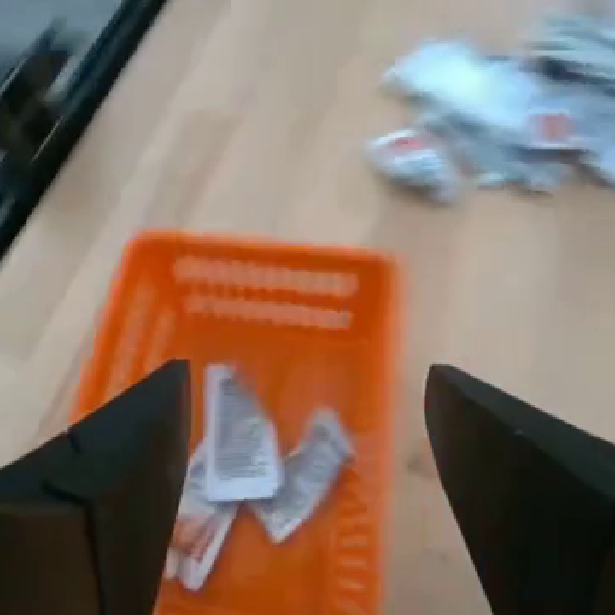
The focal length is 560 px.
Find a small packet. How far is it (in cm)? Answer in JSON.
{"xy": [407, 156], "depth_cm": 30.1}
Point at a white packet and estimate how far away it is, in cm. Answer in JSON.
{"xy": [320, 455], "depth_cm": 23.2}
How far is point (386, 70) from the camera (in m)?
0.337
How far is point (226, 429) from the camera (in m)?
0.236
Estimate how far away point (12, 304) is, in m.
0.285
